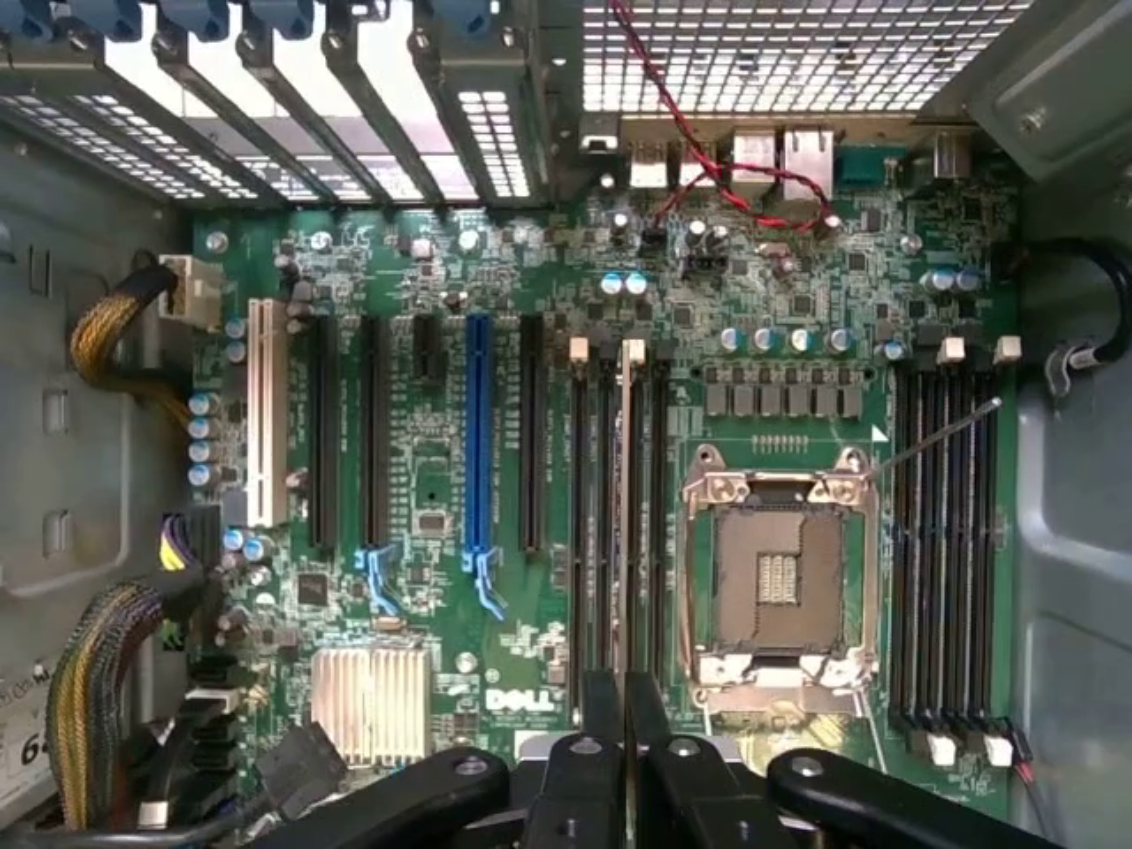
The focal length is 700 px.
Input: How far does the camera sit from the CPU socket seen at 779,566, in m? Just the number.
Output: 0.269
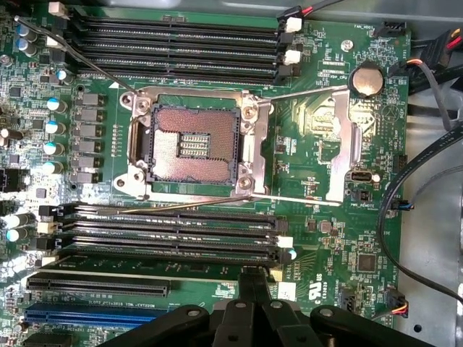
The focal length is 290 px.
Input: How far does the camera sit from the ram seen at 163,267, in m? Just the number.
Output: 0.171
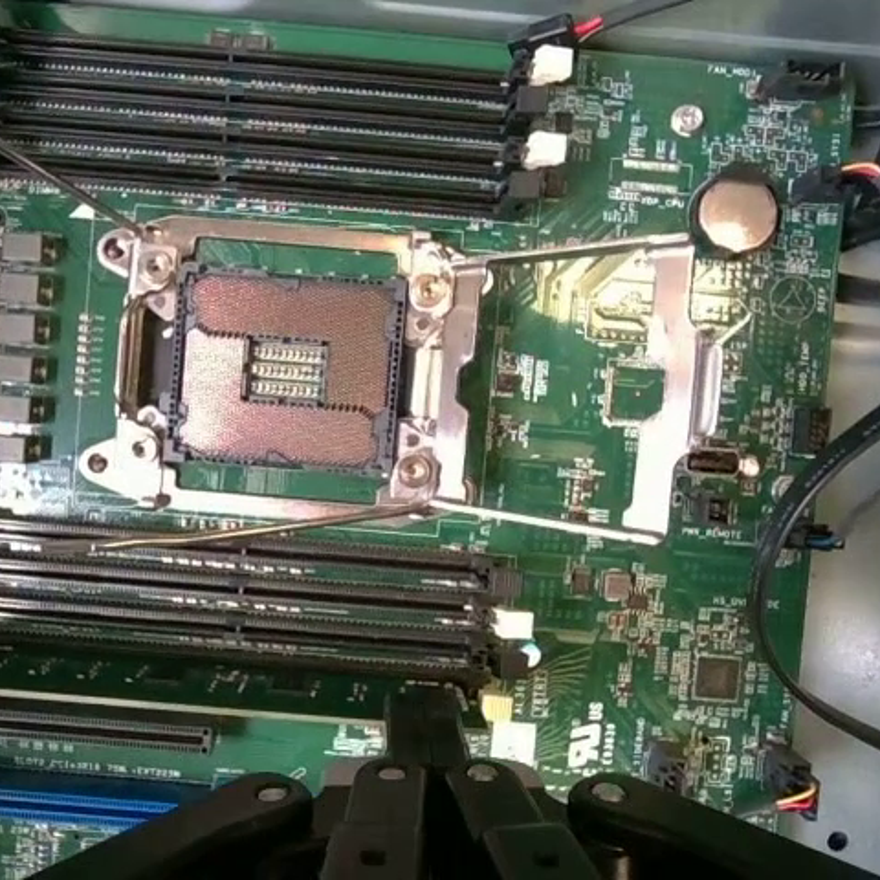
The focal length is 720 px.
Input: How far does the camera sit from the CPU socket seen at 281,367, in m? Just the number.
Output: 0.188
